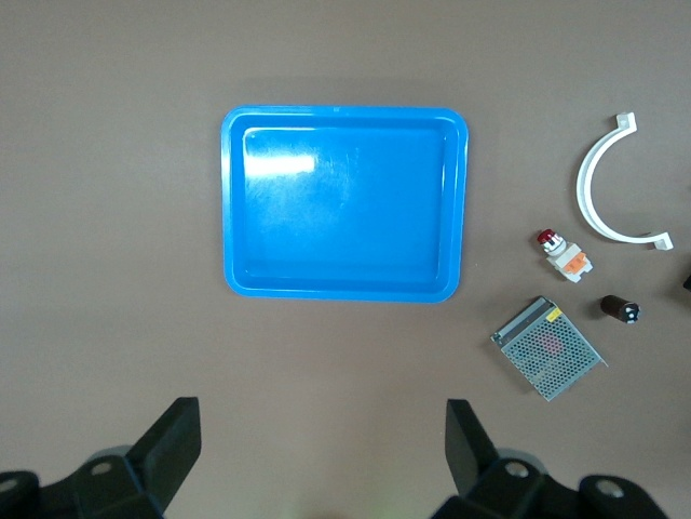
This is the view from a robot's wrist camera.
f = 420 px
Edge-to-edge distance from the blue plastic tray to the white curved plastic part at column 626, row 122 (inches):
6
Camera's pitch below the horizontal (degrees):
81
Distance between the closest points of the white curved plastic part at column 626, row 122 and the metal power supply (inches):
4
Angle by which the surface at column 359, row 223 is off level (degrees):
0
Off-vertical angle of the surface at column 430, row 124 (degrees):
28
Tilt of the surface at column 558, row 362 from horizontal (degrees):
1
